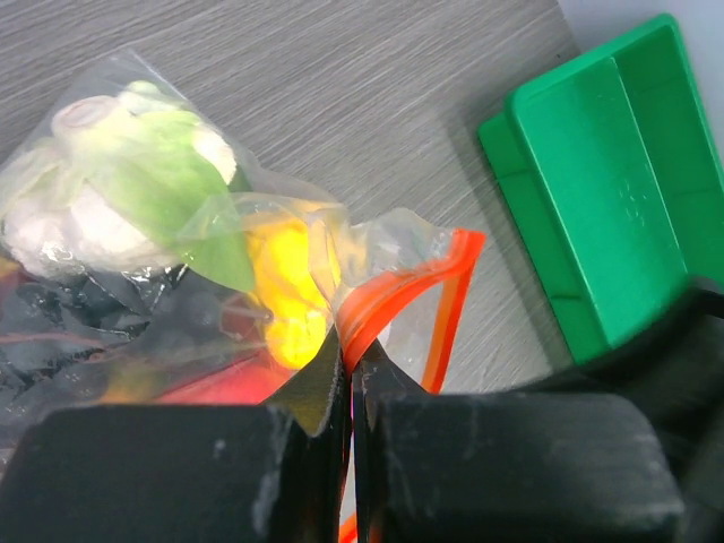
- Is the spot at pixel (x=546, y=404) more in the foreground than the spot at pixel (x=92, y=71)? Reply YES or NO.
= YES
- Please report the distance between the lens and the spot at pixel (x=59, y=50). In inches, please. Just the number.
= 10.2
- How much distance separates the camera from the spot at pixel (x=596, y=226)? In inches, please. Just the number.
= 18.2
